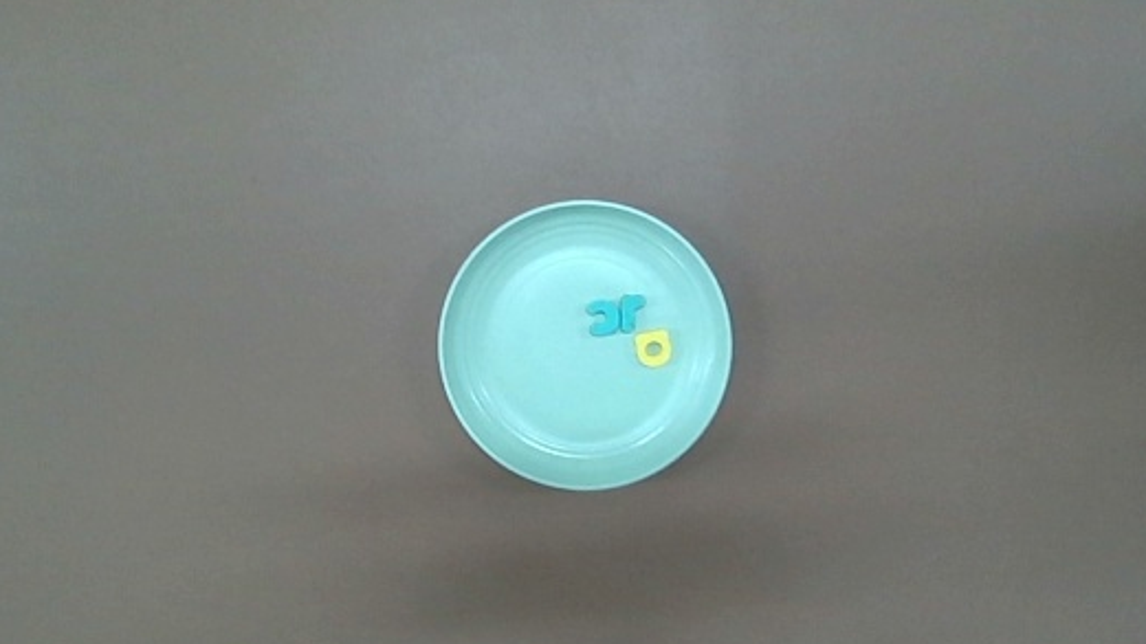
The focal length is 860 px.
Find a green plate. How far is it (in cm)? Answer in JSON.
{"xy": [531, 434], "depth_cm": 60.3}
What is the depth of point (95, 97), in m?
0.57
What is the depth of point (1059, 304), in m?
0.60
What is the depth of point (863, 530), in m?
0.62
